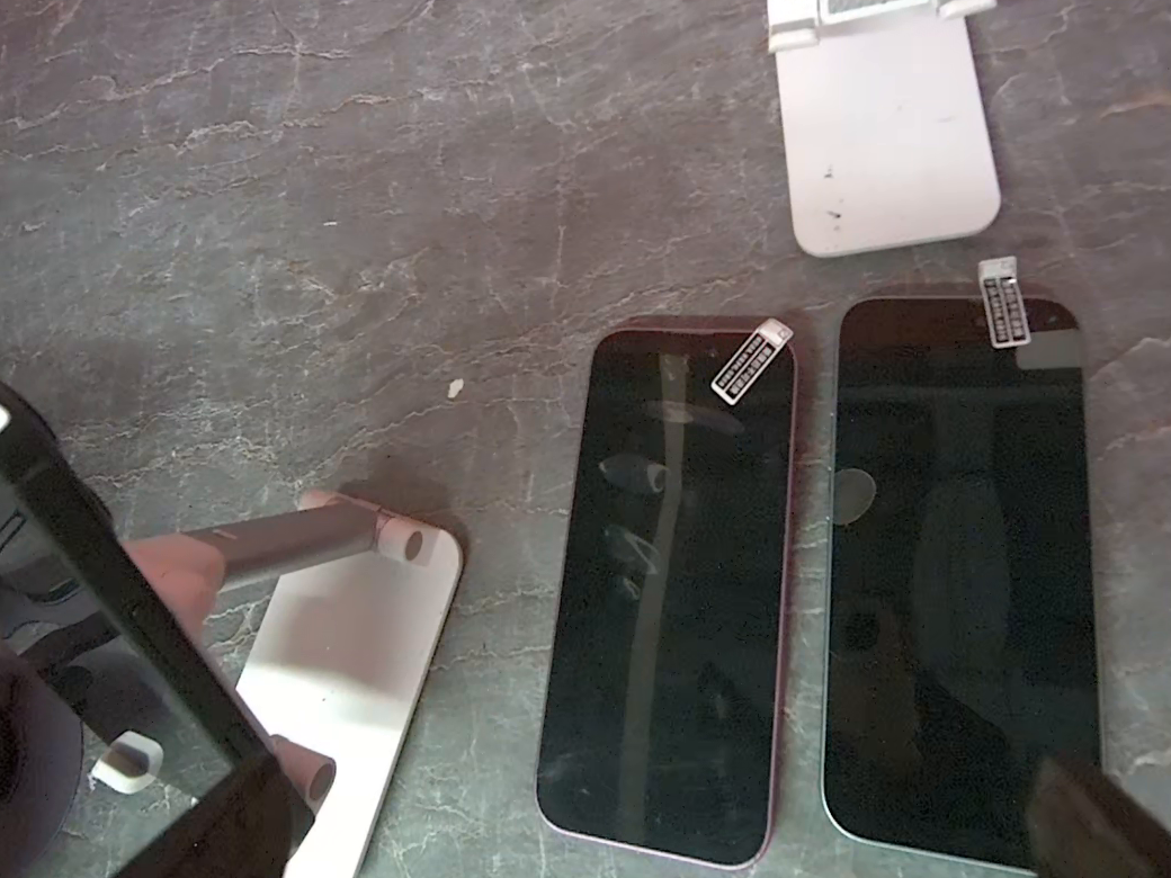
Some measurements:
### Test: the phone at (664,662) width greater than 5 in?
no

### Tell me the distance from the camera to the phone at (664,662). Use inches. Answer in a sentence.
The estimated depth of the phone at (664,662) from the camera is 9.0 in.

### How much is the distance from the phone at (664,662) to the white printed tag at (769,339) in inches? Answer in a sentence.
The distance separating the phone at (664,662) and the white printed tag at (769,339) is roughly 3.9 in.

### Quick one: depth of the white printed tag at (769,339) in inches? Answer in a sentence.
The camera is separated from the white printed tag at (769,339) by 9.8 in.

